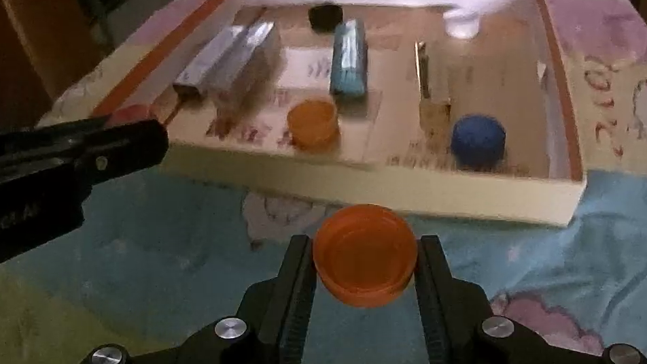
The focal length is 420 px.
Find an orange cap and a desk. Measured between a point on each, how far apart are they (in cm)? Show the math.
Orange cap: at (364, 256), depth: about 11.6 cm
Desk: at (213, 257), depth: about 19.3 cm
Difference in the image plane: about 8.0 cm
Depth difference = 19.3 - 11.6 = 7.7 cm
Straight-line distance = sqrt(difference in the image plane^2 + depth difference^2) = sqrt(8.0^2 + 7.7^2) = 11.1 cm
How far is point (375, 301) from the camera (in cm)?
11.4
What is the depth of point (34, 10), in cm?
28.2
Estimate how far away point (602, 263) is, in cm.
16.9
